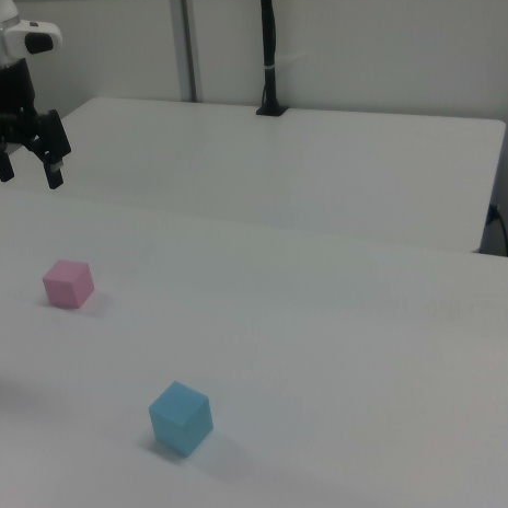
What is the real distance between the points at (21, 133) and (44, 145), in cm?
3.6
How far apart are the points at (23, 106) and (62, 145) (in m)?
0.068
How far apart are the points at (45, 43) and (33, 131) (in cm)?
11.7
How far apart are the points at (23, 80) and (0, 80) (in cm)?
3.1
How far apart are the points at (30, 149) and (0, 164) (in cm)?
8.4
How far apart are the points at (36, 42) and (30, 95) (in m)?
0.070
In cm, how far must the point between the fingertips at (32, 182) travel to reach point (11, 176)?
4.4
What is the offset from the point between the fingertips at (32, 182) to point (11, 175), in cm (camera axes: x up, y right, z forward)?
1.2, -3.5, 2.4
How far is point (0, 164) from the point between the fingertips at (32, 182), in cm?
5.1
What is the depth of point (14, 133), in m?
0.850
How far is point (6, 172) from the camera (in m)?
0.929
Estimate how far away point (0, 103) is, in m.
0.818
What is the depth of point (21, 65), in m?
0.829
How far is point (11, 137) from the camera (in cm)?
87.0
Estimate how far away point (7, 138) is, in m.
0.876
